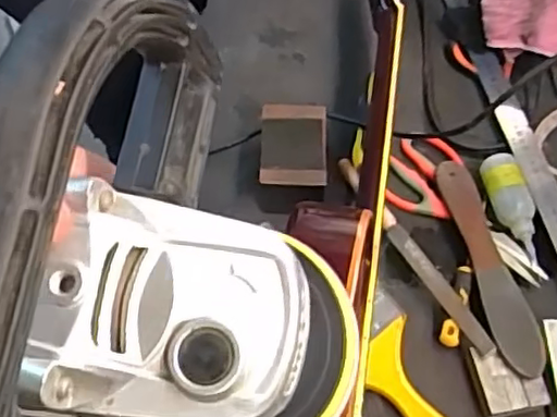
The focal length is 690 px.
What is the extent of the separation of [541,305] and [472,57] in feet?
0.997

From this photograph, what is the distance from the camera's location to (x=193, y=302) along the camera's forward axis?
25.7 centimetres

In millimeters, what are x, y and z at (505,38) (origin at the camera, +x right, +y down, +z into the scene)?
(243, -182, 745)

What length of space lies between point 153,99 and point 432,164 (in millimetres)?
479

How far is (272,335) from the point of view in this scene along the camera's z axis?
0.858 feet

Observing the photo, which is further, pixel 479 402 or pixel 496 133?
pixel 496 133

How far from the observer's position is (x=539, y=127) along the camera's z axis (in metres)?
0.733

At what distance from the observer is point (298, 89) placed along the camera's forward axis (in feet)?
2.566

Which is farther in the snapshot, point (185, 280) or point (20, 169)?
point (185, 280)

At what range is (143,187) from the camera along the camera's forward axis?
27.8cm

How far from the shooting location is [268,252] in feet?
0.883

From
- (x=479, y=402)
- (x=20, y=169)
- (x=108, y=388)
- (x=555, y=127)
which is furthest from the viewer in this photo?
(x=555, y=127)

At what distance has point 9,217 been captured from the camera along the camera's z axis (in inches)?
7.16

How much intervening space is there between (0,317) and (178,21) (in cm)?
13.9

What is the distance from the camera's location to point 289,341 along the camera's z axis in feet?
0.870

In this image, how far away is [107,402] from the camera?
247mm

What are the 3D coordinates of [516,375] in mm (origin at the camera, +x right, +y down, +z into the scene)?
(204, 143, 592)

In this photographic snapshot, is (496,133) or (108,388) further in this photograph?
(496,133)

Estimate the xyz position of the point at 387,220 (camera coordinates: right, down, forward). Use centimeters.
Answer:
(10.6, 1.2, 67.2)

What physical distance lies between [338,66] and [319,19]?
86mm

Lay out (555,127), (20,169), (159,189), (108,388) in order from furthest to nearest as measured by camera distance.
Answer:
1. (555,127)
2. (159,189)
3. (108,388)
4. (20,169)

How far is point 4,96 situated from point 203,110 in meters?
0.127

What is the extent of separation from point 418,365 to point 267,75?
37.1 centimetres
